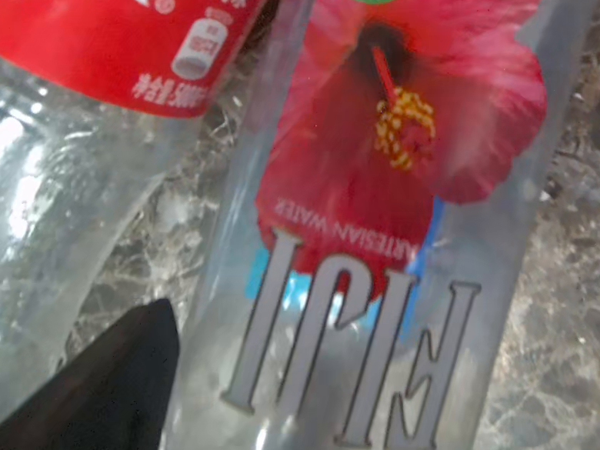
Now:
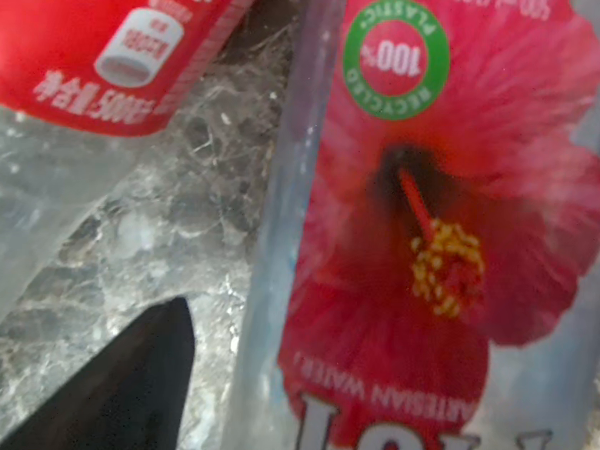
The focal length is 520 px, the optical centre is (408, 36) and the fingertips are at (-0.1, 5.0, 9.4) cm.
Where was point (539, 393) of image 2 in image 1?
[474, 252]
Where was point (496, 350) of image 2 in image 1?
[440, 204]
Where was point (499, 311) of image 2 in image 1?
[445, 171]
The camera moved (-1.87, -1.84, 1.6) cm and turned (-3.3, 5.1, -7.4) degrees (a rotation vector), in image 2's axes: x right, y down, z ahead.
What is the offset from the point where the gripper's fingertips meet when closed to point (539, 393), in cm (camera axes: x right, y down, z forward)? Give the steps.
Match in image 1: (474, 252)
Lens distortion: small
Corrected for the turn = (474, 252) rotated by (3.3, -5.1, 7.4) degrees = (401, 220)
Disparity in y = 220 - 393 = -173 px
Pixels from centre = 220 - 36 = 184 px
Depth = (focal length × move down - pixels from centre × move ahead) / disparity = (520 × (-1.84) - 184 × 1.6) / (-173) = (-956.8 - 294.4) / (-173) = -1251.2 / (-173) = 7.2 cm
Right of the camera ≈ 1.8 cm
Down from the camera ≈ 4.7 cm
From the fingertips = (right, down, depth) - fingertips = (1.8, 4.7, 7.2) - (-0.1, 5.0, 9.4) = (1.9, -0.3, -2.2) cm
Between the fingers? maybe
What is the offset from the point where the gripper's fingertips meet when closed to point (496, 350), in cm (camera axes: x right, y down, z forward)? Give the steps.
Match in image 1: (440, 204)
Lens distortion: small
Corrected for the turn = (440, 204) rotated by (3.3, -5.1, 7.4) degrees = (374, 171)
Disparity in y = 171 - 350 = -179 px
Pixels from centre = 171 - 36 = 135 px
Depth = (focal length × move down - pixels from centre × move ahead) / disparity = (520 × (-1.84) - 135 × 1.6) / (-179) = (-956.8 - 216) / (-179) = -1172.8 / (-179) = 6.6 cm
Right of the camera ≈ 1.1 cm
Down from the camera ≈ 3.7 cm
From the fingertips = (right, down, depth) - fingertips = (1.1, 3.7, 6.6) - (-0.1, 5.0, 9.4) = (1.2, -1.3, -2.8) cm
Between the fingers? no
